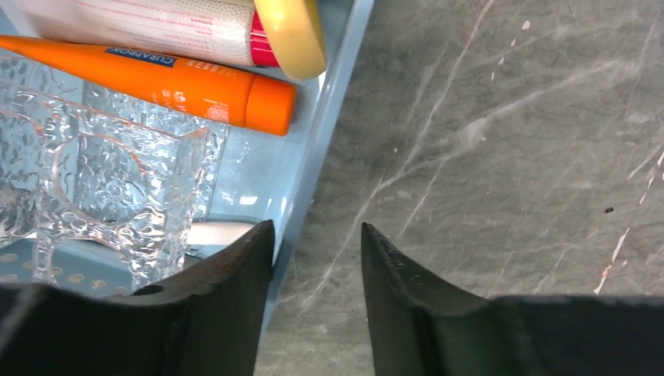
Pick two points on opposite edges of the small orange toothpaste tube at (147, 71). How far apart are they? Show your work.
Real span ~ 2.4 cm
Edge pixels: (140, 99), (152, 52)
Span in the image = sqrt((152 - 140)**2 + (99 - 52)**2) = 49 px
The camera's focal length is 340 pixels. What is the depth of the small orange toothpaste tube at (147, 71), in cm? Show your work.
Depth = focal length * real span / span in the image = 340 * 2.4 / 49 = 16.7 cm
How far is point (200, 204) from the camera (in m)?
0.218
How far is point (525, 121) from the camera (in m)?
0.196
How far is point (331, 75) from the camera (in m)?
0.188
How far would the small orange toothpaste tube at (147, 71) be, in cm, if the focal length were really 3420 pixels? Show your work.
Depth = focal length * real span / span in the image = 3420 * 2.4 / 49 = 167.5 cm
